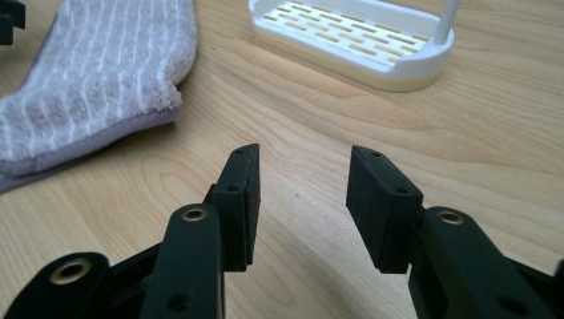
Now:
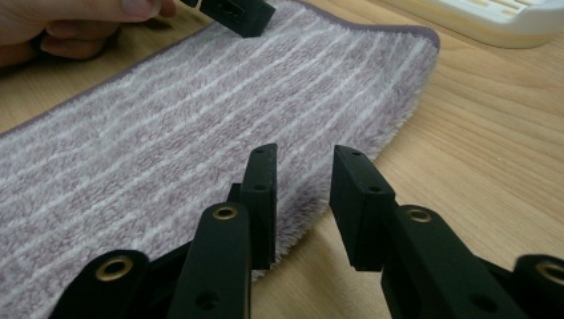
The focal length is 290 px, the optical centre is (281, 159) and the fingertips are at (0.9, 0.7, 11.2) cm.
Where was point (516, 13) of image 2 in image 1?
[395, 63]
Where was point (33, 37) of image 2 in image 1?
out of view
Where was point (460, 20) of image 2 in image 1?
[353, 70]
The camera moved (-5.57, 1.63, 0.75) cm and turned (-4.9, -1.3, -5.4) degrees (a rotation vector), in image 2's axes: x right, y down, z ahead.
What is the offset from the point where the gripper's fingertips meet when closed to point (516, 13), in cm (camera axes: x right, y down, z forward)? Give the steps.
Same point in image 1: (395, 63)
Lens distortion: small
Without the rotation = (395, 63) rotated by (4.9, 1.3, 5.4) degrees = (417, 46)
Disparity in x = 417 - 516 = -99 px
Pixels from centre = 417 - 281 = 136 px
Depth = (focal length × move right - pixels from centre × move ahead) / disparity = (290 × (-5.57) - 136 × 0.75) / (-99) = (-1615.3 - 102) / (-99) = -1717.3 / (-99) = 17.3 cm
Right of the camera = (x - centre x) × depth / focal length = (516 - 281) × 17.3 / 290 = 14.0 cm
Down from the camera = (y - centre y) × depth / focal length = (13 - 159) × 17.3 / 290 = -8.7 cm
Offset = (right, down, depth) - fingertips = (14.0, -8.7, 17.3) - (0.9, 0.7, 11.2) = (13.1, -9.4, 6.1) cm
Between the fingers? no
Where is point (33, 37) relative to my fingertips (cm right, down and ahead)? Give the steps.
Same point in image 1: out of view, so can't triangulate
Estimated depth ≈ 18.6 cm
Right of the camera = (x - centre x) × depth / focal length = (33 - 281) × 18.6 / 290 = -15.9 cm
Down from the camera = (y - centre y) × depth / focal length = (37 - 159) × 18.6 / 290 = -7.8 cm
Offset = (right, down, depth) - fingertips = (-15.9, -7.8, 18.6) - (0.9, 0.7, 11.2) = (-16.8, -8.5, 7.4) cm
Between the fingers? no
